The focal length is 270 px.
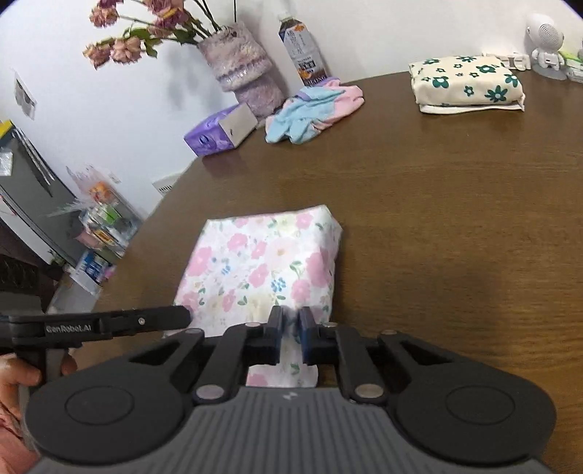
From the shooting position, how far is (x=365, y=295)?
20.8cm

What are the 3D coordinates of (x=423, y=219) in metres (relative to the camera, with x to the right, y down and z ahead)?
(0.120, -0.024, 0.225)

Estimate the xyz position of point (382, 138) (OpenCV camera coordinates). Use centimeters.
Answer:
(12.3, -14.6, 33.3)

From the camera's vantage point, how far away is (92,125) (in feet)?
3.525

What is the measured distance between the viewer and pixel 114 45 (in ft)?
1.397

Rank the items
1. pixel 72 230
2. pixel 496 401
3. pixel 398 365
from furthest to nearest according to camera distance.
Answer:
pixel 72 230
pixel 398 365
pixel 496 401

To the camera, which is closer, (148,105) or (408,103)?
(408,103)

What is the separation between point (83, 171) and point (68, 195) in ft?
2.878

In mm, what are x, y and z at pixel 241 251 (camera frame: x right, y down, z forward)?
(-38, 4, 203)

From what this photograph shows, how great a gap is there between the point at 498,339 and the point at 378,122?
0.339m

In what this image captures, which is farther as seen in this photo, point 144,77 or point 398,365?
point 144,77

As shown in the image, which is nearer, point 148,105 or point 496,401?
point 496,401

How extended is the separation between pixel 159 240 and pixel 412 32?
2.157 feet

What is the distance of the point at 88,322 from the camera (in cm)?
13.8

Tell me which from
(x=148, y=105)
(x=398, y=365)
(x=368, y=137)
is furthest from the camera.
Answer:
(x=148, y=105)

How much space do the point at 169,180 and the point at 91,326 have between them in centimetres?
124.6

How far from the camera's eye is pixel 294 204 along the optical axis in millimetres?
323

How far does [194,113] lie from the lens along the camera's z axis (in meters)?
0.824

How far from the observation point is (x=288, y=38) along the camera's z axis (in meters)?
0.454

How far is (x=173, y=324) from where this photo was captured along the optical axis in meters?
0.187

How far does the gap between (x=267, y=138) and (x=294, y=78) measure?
0.893 ft

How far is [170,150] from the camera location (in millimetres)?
1036

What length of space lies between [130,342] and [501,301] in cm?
40.5
